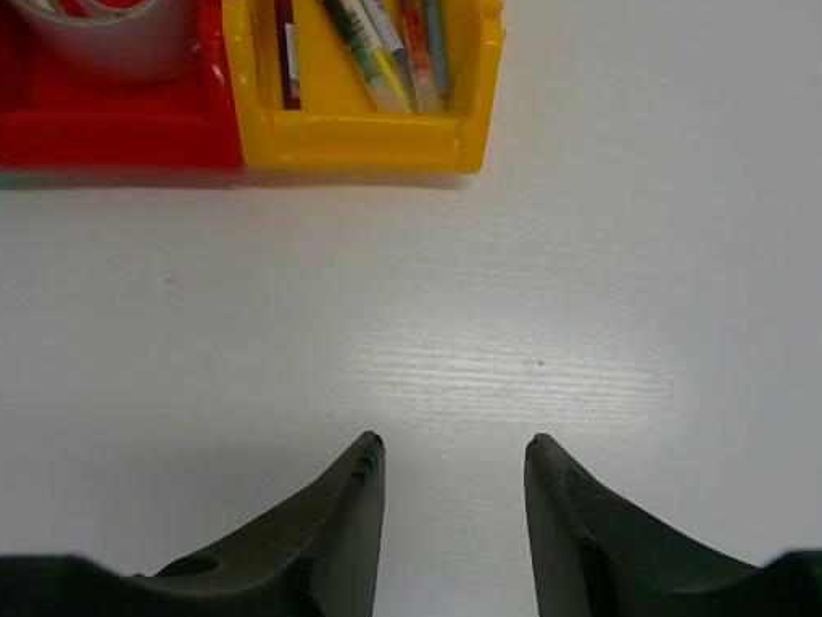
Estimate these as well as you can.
How far forward until the jaws are level with the red container at 23,110? Roughly is fine. Answer in a sentence.
Ignoring sideways offset, the red container at 23,110 is ahead of the fingertips along the approach axis by 18 centimeters.
How much more must the gripper move forward for its fingers to be level with the translucent white tape roll? Roughly is fine. Answer in a sentence.
Counting only the direction the gripper points, the translucent white tape roll is ahead of the jaw tips by 21 centimeters.
Is the fingertip distance to the yellow container at 337,131 shorter than 10 centimeters? Write 1 for yes and 0 for no.
0
The translucent white tape roll, relative to the gripper: left side or right side? Answer in a sentence.
In the photo, the translucent white tape roll is found to the left of the gripper.
What's the lateral misalignment of the red container at 23,110 relative to the jaws? Roughly is fine. Answer in a sentence.
The side-to-side move that centers the gripper on the red container at 23,110 is 19 centimeters left.
